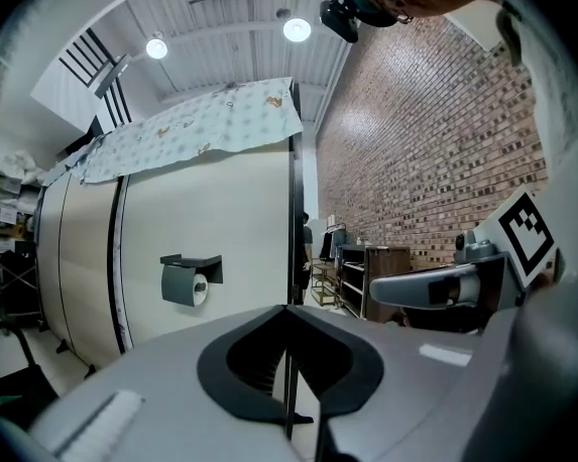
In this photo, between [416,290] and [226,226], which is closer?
[416,290]

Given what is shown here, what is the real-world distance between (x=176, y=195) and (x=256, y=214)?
35.9 cm

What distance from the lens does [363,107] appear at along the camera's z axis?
2.297 metres

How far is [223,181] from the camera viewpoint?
0.492 metres

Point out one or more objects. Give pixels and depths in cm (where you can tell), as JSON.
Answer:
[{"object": "brick wall", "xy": [421, 161]}, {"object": "roll", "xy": [199, 298], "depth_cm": 38.9}]

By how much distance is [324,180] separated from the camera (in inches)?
183.52

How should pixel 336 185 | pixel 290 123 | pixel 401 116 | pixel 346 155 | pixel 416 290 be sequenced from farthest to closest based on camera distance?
1. pixel 336 185
2. pixel 346 155
3. pixel 401 116
4. pixel 290 123
5. pixel 416 290

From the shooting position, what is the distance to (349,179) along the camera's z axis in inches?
123.27

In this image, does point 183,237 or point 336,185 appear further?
point 336,185

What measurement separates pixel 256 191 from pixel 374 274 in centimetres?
158.4

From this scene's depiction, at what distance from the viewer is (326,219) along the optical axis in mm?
4451

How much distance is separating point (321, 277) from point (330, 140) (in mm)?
3811

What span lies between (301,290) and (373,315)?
157.4 cm

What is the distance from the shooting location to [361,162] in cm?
261.3

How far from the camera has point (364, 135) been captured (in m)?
2.418

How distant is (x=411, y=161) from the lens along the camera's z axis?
1.480 m

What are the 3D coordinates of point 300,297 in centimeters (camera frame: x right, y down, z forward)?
(3.7, 21.4, 46.9)

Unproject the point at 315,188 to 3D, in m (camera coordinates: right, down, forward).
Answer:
(0.925, -1.506, 5.211)
